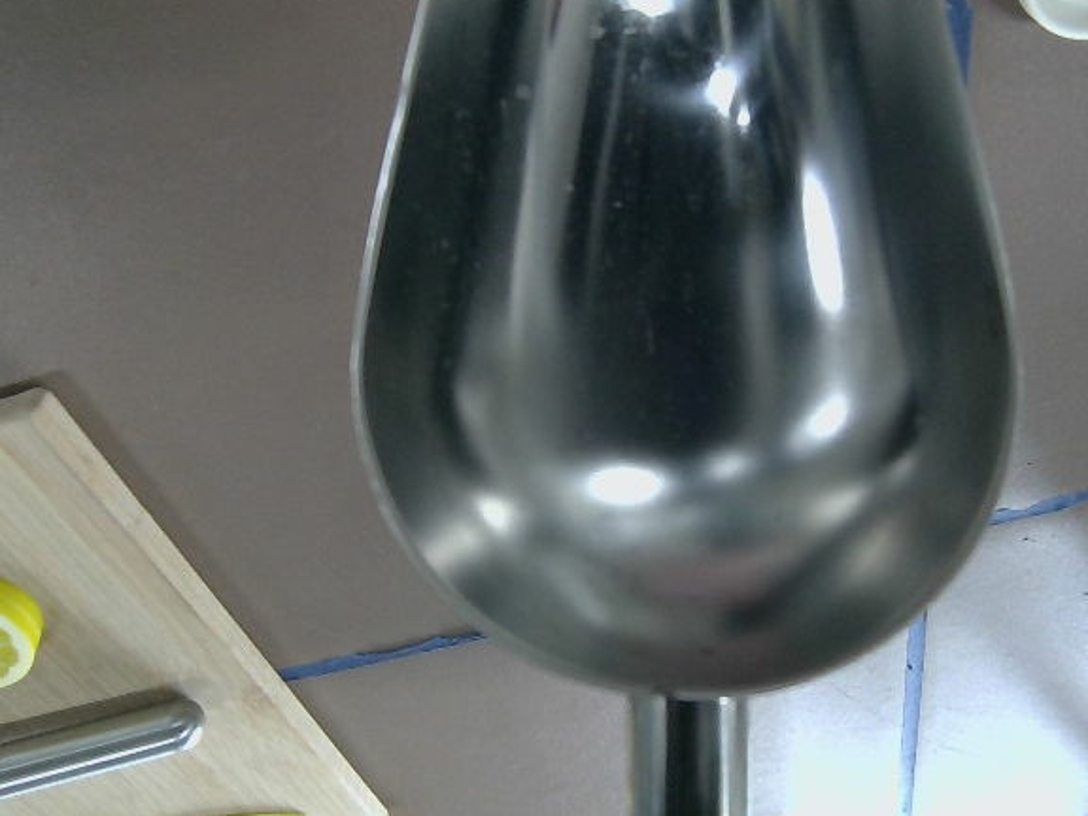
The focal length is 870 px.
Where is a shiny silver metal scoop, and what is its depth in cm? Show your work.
Pixel: (686, 357)
Edge pixels: (359, 409), (1007, 409)
Apparent size = 1007 - 359 = 648 px
Physical size ≈ 10.9 cm
Distance from the camera = focal length * physical size / apparent size = 870 * 10.9 / 648 = 14.6 cm
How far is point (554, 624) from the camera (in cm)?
12.4
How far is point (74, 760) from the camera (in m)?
0.400
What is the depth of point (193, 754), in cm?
44.3
